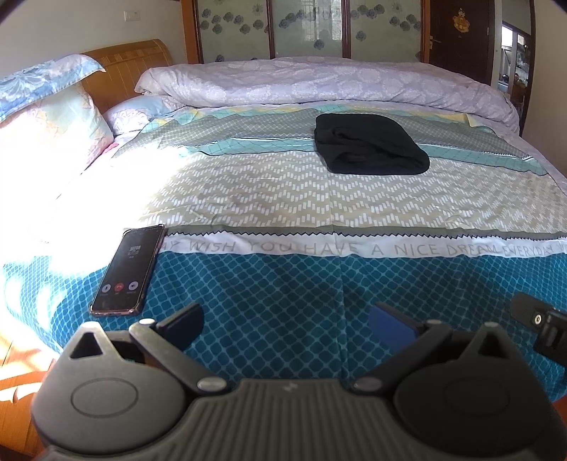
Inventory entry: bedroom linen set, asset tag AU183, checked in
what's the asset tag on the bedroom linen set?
The asset tag is AU183.

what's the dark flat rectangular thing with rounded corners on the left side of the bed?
It's a phone.

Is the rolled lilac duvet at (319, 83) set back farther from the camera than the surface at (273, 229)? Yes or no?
Yes.

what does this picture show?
A gripper's view over a bed with a phone, a folded dark cloth, pillows and a bunched-up pale duvet on it.

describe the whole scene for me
A bed with a patterned teal, white and grey cover fills most of the view, with a phone lying near its left edge and a folded dark cloth further back. Pillows and a wooden headboard are on the left, and a pale lilac duvet is bunched along the far side. Behind it are frosted panels with a leaf pattern and a dark door, and black gripper fingers show at the bottom.

